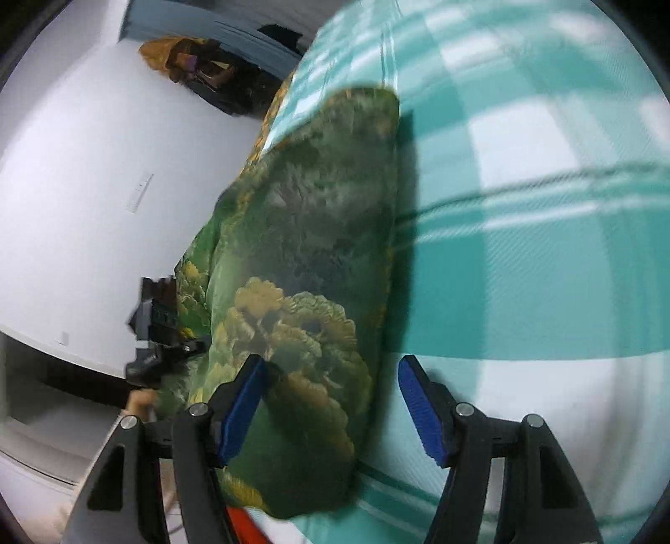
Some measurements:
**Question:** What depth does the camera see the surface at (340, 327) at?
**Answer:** 127 mm

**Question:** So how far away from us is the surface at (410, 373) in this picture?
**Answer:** 103 mm

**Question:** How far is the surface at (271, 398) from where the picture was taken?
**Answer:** 117 mm

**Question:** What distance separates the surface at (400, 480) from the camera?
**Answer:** 109 mm

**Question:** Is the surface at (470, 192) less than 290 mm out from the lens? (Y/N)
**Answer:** Y

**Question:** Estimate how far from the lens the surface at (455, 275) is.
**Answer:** 127 mm

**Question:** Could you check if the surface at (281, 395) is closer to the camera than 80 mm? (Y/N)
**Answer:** N

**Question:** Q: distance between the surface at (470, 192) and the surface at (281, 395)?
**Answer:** 155 mm

